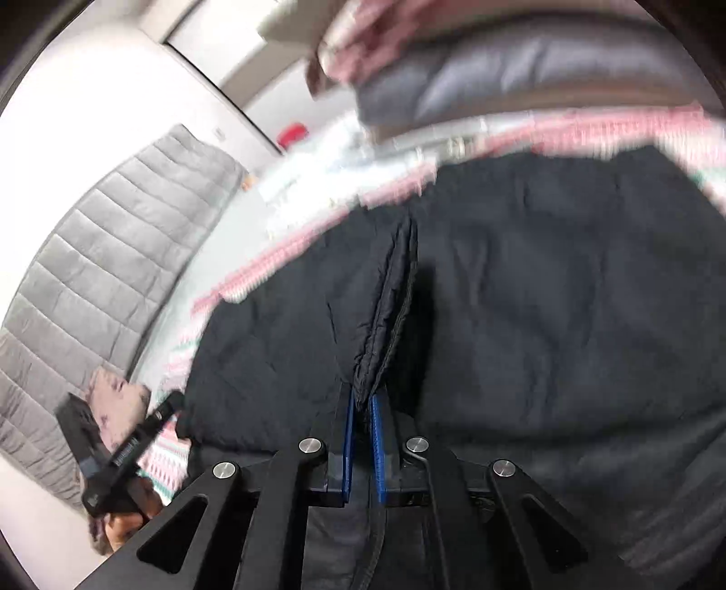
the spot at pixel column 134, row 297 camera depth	0.79 meters
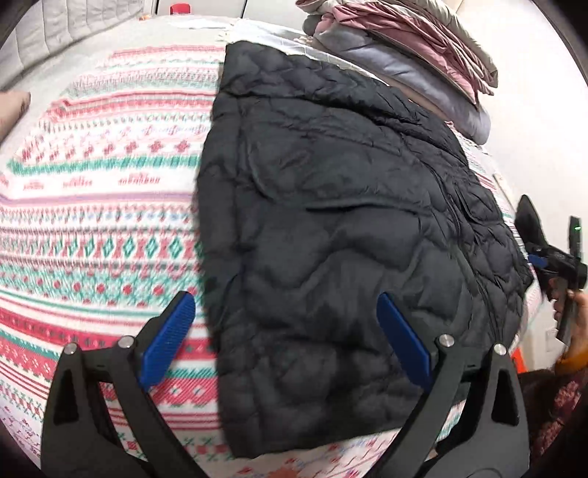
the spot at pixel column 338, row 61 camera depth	0.53 meters
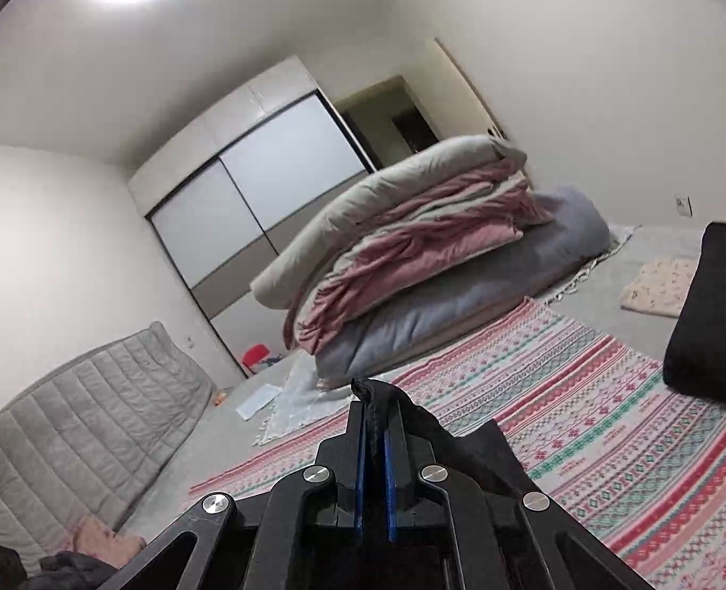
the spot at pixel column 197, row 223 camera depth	2.41 meters
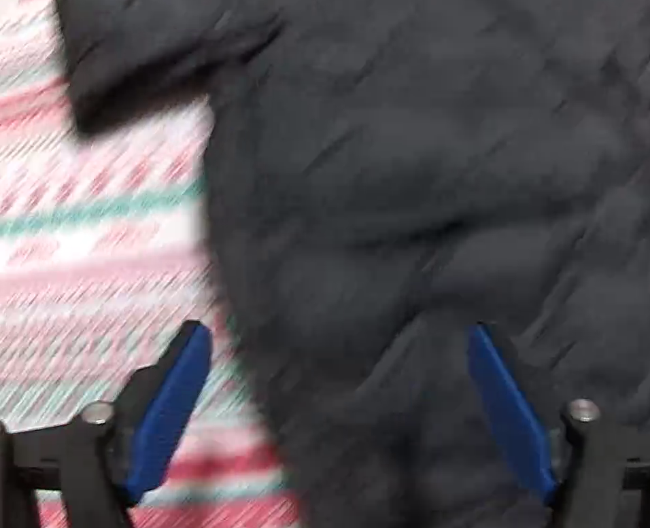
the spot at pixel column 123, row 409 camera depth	0.08 meters
